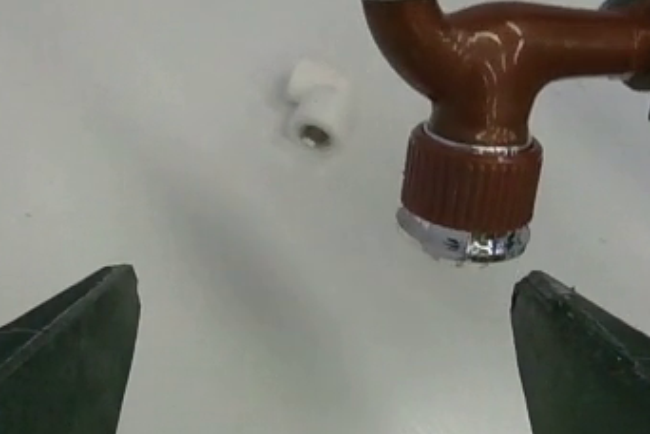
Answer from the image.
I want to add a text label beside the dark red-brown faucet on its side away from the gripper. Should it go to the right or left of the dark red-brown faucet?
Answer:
right
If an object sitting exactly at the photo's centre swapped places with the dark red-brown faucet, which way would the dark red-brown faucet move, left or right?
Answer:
left
